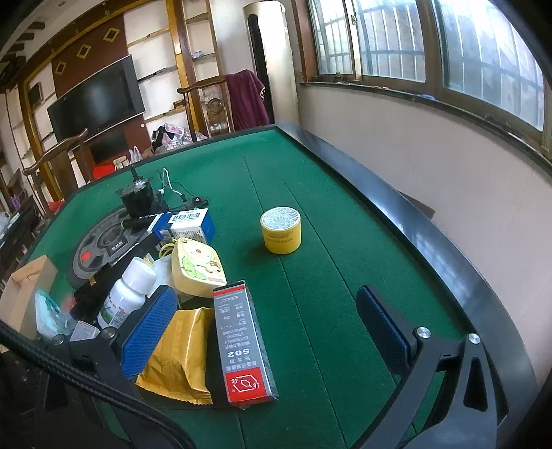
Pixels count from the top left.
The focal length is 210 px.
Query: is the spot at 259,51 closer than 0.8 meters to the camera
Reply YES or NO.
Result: NO
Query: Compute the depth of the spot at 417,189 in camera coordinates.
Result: Looks like 0.803 meters.
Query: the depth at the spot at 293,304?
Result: 0.162 meters or so.
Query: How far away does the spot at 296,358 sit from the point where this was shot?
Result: Depth: 0.127 meters.
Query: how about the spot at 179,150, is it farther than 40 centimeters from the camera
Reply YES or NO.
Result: YES
